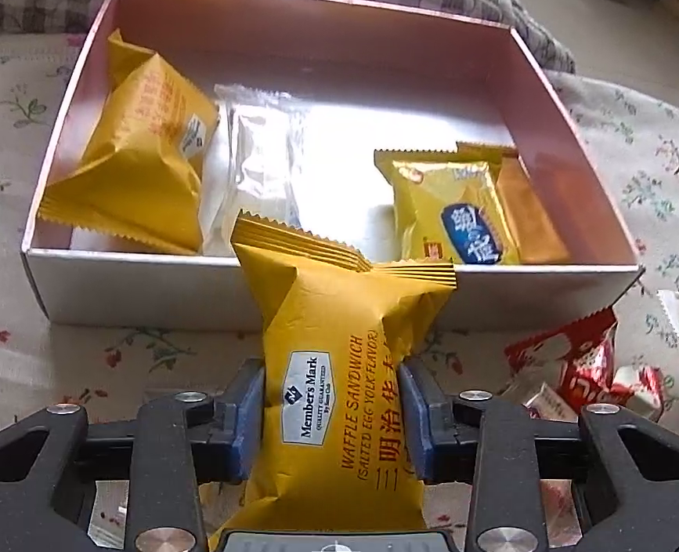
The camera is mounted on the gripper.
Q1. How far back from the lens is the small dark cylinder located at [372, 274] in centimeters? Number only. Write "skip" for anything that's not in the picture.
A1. skip

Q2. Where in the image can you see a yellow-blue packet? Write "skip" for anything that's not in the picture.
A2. [451, 209]

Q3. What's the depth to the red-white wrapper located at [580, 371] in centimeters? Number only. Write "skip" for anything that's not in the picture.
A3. 21.8

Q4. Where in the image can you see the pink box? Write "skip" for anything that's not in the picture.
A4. [154, 288]

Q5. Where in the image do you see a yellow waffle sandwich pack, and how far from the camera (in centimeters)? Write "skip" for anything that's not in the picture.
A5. [344, 379], 13.7 centimeters

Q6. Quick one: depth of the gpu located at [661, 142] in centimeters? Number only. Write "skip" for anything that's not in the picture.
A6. skip

